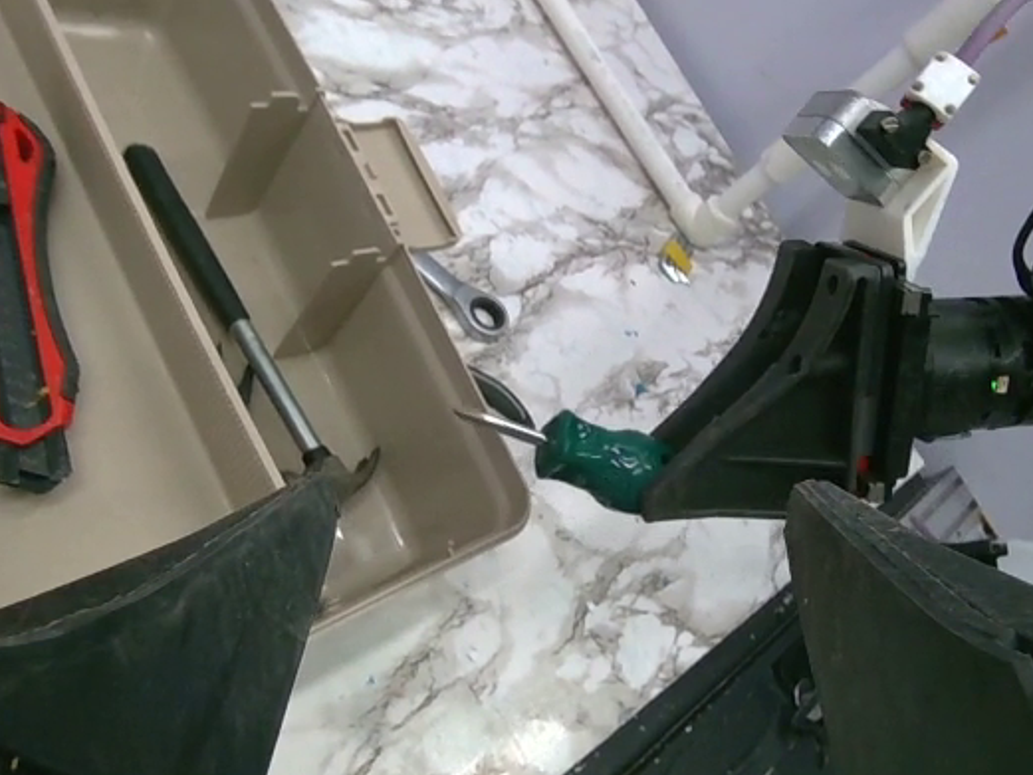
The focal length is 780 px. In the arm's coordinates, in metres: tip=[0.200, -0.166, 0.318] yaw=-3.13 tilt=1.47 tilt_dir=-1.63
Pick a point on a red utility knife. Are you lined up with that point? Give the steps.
Red utility knife: at (20, 373)
Spot straight below the gripper: (213, 732)
Offset right in the image: about -0.110 m
Offset up in the image: about 0.080 m
Image right, in the arm's axes = (cos(yaw), sin(yaw)) = (cos(-3.13), sin(-3.13)) = (-1.000, -0.012)
Image up, in the arm's axes = (-sin(yaw), cos(yaw)) = (0.012, -1.000)
Move = offset right * image right + offset up * image up = -0.110 * (-1.000, -0.012) + 0.080 * (0.012, -1.000) = (0.111, -0.079) m
Goal = tip + move = (0.200, -0.166) + (0.111, -0.079) = (0.311, -0.245) m
Distance to move = sqrt(0.111^2 + (-0.079)^2) = 0.136 m
Lined up (within 0.02 m)? 0.136 >= 0.02, so no
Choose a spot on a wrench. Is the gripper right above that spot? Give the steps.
Wrench: at (478, 312)
Spot straight below the gripper: (213, 732)
Offset right in the image: about 0.109 m
Offset up in the image: about 0.298 m
Image right, in the arm's axes = (cos(yaw), sin(yaw)) = (cos(-3.13), sin(-3.13)) = (-1.000, -0.012)
Image up, in the arm's axes = (-sin(yaw), cos(yaw)) = (0.012, -1.000)
Move = offset right * image right + offset up * image up = 0.109 * (-1.000, -0.012) + 0.298 * (0.012, -1.000) = (-0.105, -0.299) m
Goal = tip + move = (0.200, -0.166) + (-0.105, -0.299) = (0.095, -0.465) m
Distance to move = sqrt((-0.105)^2 + (-0.299)^2) = 0.317 m
Lined up (within 0.02 m)? 0.317 >= 0.02, so no
